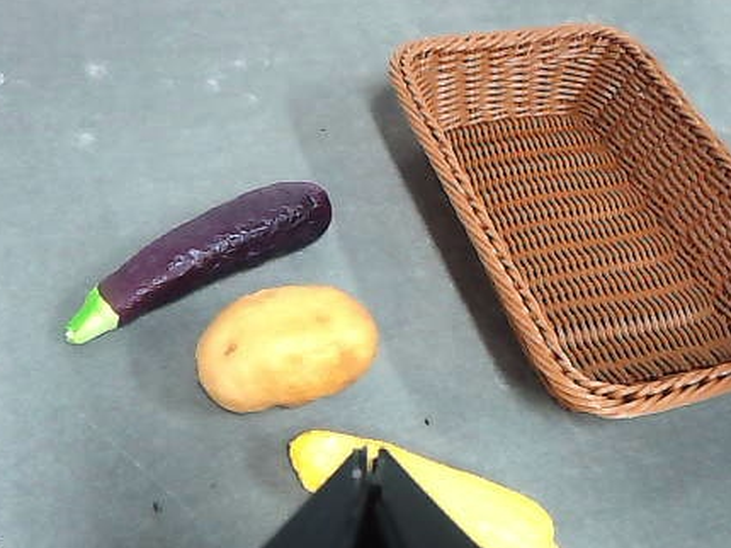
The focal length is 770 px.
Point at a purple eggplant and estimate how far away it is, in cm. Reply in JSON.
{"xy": [208, 254], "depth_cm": 43.5}
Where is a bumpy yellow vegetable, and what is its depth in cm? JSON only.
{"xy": [468, 508], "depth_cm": 35.2}
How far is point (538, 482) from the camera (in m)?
0.413
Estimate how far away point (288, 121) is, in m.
0.560
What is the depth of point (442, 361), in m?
0.452
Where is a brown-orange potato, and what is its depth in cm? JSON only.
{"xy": [286, 348], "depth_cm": 37.9}
